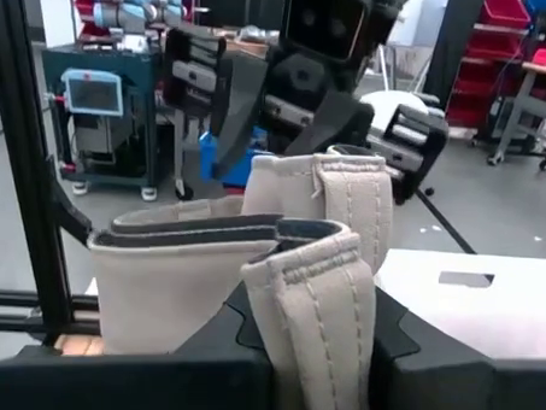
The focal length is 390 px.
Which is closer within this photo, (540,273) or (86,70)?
(540,273)

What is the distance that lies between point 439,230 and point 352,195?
2.855 metres

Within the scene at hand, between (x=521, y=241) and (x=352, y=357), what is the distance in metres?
3.107

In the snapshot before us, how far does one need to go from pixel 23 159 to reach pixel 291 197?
48.0 cm

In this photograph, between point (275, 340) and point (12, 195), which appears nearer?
point (275, 340)

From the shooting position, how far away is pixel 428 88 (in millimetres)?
4408

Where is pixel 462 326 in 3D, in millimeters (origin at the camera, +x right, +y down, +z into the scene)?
(261, 168, 539)

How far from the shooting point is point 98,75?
2175mm

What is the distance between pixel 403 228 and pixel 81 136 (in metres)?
2.194

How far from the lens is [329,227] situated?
0.075 meters

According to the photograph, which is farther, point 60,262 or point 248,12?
point 248,12

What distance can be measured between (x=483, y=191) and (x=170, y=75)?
143.98 inches

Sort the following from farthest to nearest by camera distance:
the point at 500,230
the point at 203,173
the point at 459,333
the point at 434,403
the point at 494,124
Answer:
the point at 494,124 → the point at 500,230 → the point at 203,173 → the point at 459,333 → the point at 434,403

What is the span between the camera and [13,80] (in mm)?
431

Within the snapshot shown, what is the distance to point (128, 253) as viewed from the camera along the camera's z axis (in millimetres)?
113

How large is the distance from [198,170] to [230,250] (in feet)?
8.526

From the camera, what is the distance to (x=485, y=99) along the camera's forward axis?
4367mm

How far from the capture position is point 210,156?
201.3 cm

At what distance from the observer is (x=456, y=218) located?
9.423ft

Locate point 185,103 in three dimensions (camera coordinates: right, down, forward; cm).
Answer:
(-6.2, -7.1, 27.2)

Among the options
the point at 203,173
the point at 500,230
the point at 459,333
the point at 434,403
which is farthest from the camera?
the point at 500,230

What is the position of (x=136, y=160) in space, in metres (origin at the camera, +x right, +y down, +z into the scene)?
(-0.920, -0.296, 2.613)

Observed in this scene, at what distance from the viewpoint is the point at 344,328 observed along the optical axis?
62 mm
